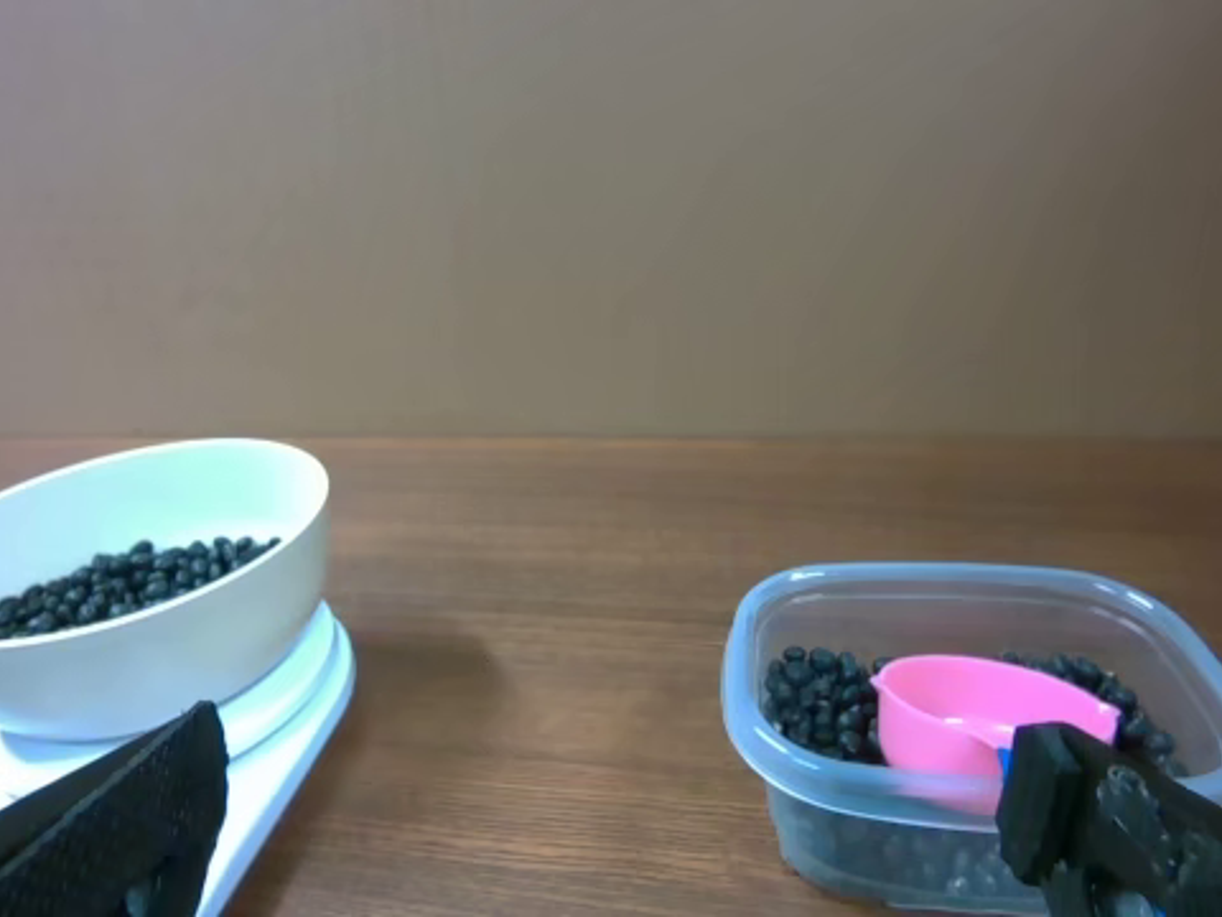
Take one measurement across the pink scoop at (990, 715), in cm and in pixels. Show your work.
True span ~ 7.7 cm
Edges: (879, 715), (1116, 715)
Span in pixels = 1116 - 879 = 237 px
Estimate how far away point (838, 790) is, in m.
0.238
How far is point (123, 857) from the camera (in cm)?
7.6
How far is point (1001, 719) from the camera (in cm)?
29.3
